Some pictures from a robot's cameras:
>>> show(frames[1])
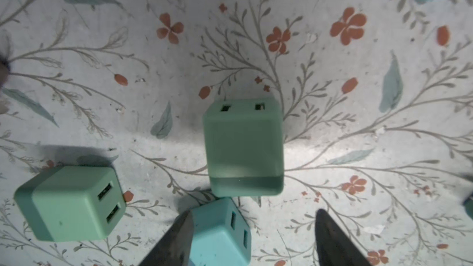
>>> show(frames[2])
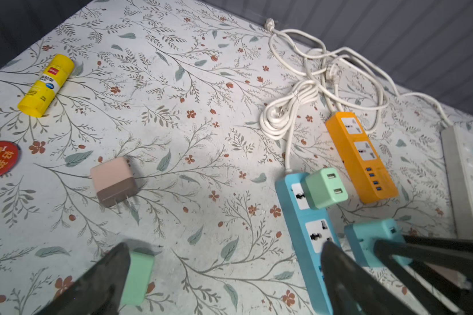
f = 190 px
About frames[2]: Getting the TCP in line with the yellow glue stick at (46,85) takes 24.5 centimetres left and 3.4 centimetres up.
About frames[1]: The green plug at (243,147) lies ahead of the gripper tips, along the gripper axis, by 1.8 centimetres.
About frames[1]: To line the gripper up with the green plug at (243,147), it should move 0.4 centimetres left and 2.8 centimetres up.
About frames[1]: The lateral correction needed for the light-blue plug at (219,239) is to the left.
